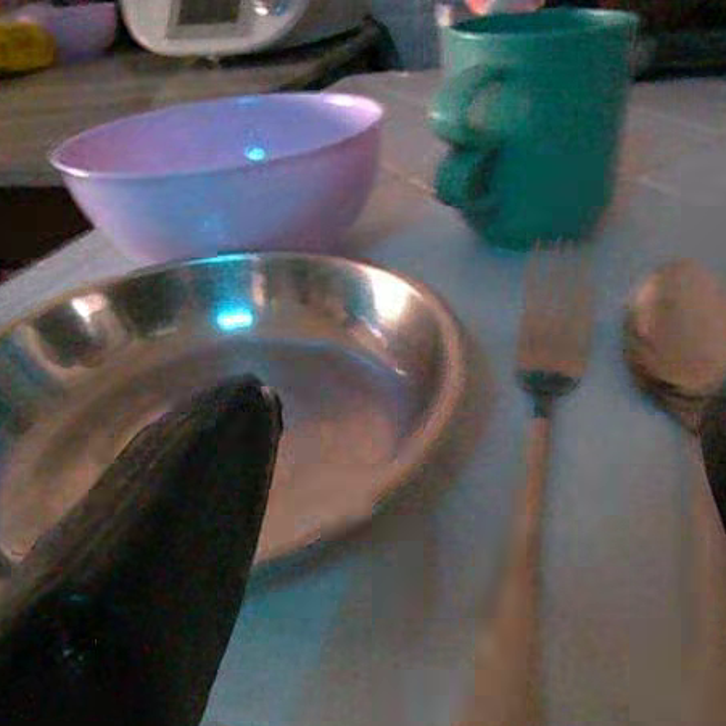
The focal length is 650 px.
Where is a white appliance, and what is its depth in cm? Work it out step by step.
Location: (174, 28)
Edges: (129, 28), (354, 28)
Span in pixels = 354 - 129 = 225 px
Actual span ≈ 27.8 cm
Depth = focal length · actual span / span in pixels = 650 · 27.8 / 225 = 80.3 cm
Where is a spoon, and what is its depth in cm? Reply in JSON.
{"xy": [686, 346], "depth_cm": 21.0}
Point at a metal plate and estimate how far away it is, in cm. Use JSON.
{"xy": [16, 427], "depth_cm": 19.9}
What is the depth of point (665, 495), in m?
0.17
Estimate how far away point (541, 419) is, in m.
0.20
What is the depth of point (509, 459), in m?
0.19
